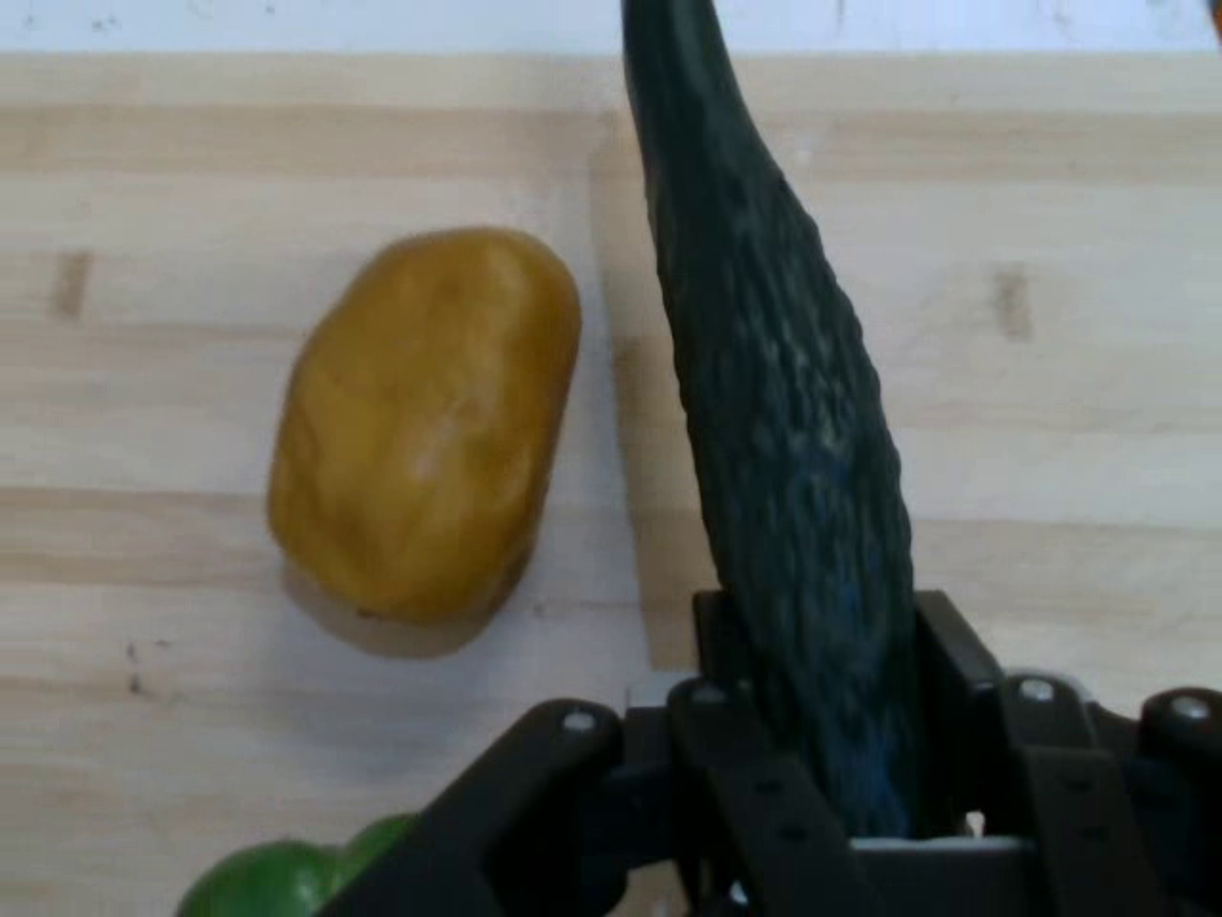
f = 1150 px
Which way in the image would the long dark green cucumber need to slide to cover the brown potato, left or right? left
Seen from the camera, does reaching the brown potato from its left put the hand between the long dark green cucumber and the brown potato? no
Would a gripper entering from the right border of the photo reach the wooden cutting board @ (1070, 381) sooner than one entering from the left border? yes
